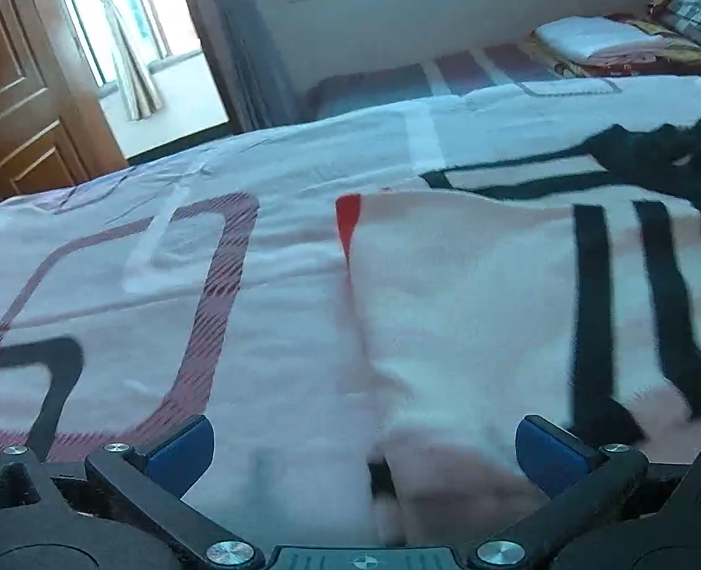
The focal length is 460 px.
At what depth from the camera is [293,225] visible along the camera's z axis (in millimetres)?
313

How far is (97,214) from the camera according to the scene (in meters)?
0.446

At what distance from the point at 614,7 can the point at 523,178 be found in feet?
6.156

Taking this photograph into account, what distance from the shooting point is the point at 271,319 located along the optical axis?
239 mm

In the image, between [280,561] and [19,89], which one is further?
[19,89]

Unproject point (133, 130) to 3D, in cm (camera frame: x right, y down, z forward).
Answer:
(-172.3, -123.9, 322.0)

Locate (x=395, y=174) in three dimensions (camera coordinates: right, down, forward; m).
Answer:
(0.033, -0.082, 0.334)

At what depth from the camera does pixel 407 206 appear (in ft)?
0.870

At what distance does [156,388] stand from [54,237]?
0.337 m

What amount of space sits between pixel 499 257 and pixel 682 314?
97mm

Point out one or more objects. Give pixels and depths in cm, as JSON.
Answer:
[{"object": "small black garment", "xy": [675, 154], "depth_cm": 26.0}, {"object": "bed sheet", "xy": [119, 284], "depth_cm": 31.9}, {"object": "white knit sweater", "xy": [490, 314], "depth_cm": 19.8}]

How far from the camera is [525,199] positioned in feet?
0.861

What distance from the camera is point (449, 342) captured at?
0.191 m

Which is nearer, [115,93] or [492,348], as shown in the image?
[492,348]

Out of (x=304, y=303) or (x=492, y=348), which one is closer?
(x=492, y=348)

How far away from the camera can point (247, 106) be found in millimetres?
1686

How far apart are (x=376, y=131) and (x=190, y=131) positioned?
128.79 inches

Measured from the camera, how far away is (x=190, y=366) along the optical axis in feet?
0.746
